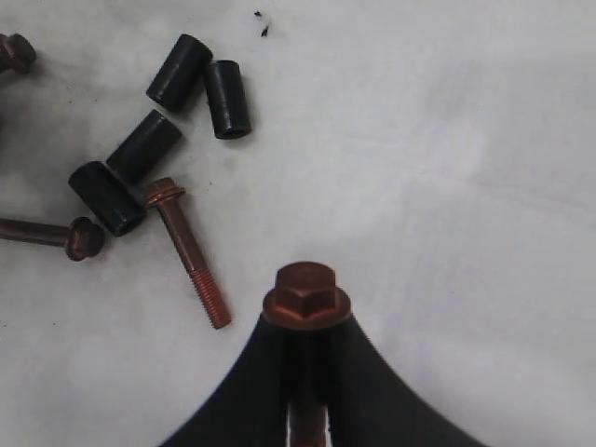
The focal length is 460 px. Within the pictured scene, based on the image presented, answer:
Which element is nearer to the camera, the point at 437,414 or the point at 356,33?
the point at 437,414

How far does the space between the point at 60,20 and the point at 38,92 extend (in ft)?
0.123

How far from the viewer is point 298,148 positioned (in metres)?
0.224

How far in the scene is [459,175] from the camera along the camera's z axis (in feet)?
0.737

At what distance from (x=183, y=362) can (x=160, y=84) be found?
131mm

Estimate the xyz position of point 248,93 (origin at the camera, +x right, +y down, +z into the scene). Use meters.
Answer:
(-0.025, -0.054, 0.226)

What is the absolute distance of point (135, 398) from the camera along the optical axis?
0.702 feet

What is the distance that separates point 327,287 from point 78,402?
174 mm

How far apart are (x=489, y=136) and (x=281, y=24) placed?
0.117 metres

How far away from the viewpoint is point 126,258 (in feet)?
0.717

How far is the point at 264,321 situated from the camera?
0.106m

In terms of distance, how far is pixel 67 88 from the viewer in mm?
224

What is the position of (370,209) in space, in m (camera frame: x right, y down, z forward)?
(0.035, 0.003, 0.223)

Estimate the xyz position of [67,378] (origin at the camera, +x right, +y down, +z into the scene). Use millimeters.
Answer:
(-108, 81, 214)

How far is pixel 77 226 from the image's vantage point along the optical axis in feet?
0.688

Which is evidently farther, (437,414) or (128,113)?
(128,113)

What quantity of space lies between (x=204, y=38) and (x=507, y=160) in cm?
16.1

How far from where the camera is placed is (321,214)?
222mm

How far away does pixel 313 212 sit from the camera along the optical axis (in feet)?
0.728

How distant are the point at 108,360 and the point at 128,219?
2.67 inches

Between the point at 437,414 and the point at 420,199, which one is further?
the point at 420,199
